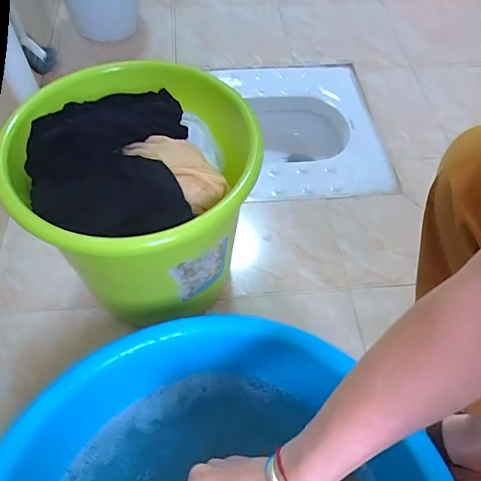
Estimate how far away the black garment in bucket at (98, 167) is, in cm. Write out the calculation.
Opposite edges: (27, 139), (186, 139)
Actual size ≈ 19.2 cm
Size in pixels = 186 − 27 = 159 px
Focal length ≈ 440 px
Distance = focal length × actual size ÷ size in pixels = 440 × 19.2 ÷ 159 = 53.1 cm
